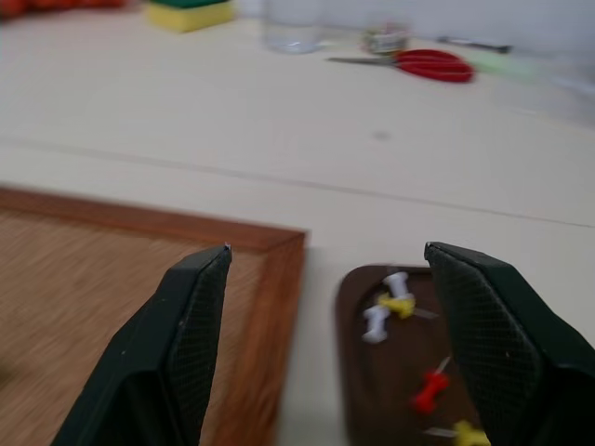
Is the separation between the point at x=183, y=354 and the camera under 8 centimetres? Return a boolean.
true
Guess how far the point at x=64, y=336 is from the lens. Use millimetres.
It's about 130 millimetres away.
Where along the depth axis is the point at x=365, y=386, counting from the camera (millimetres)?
Its depth is about 129 millimetres.
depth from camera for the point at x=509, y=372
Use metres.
It's about 0.065 metres away.
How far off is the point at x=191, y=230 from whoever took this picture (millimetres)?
175 millimetres, roughly.
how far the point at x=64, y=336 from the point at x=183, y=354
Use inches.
My estimate is 3.7 inches.
